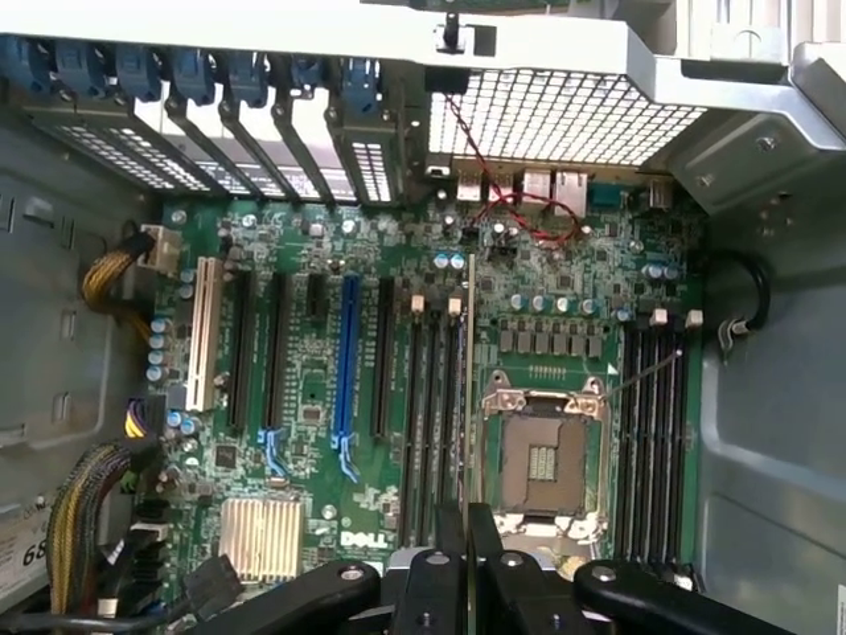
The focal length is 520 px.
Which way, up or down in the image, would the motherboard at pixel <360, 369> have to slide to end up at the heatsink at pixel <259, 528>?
down
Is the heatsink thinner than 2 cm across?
nope
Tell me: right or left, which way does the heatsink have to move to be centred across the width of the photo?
right
